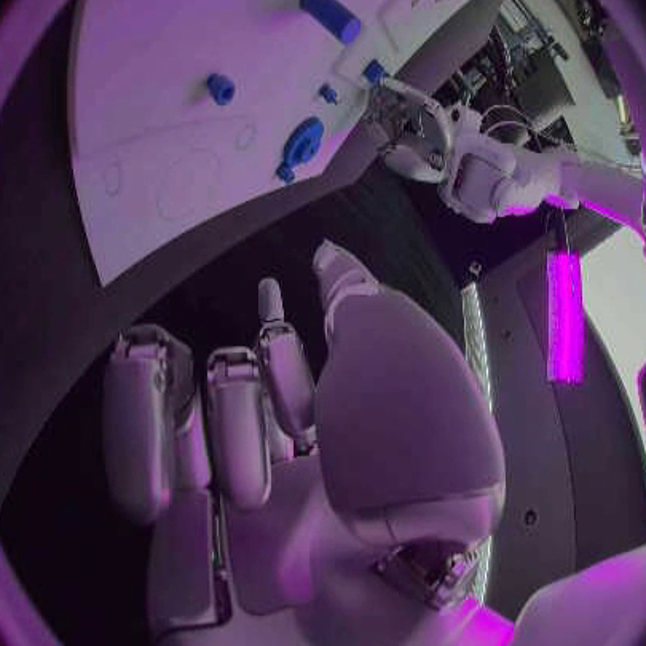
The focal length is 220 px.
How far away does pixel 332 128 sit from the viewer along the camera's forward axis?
0.904ft

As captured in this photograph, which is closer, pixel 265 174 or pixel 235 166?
pixel 235 166

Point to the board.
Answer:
[160,90]

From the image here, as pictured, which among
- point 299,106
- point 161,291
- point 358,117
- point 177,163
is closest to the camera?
point 177,163

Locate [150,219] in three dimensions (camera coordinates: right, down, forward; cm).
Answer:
(-14.1, -6.9, 13.6)

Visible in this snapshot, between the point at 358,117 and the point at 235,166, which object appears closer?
the point at 235,166

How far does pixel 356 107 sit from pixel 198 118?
26.1 cm

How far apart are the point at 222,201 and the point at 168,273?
0.101m

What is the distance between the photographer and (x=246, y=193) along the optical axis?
242 millimetres

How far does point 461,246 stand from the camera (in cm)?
231.6

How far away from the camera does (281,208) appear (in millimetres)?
410

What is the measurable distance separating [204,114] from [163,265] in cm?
15.8

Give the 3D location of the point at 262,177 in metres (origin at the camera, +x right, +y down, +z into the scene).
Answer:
(-0.077, -0.148, 0.244)

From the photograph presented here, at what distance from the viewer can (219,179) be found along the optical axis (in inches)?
7.07

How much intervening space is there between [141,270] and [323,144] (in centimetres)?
29.0

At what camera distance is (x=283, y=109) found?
168 mm

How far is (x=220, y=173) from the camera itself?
0.174m

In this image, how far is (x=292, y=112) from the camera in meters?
0.182
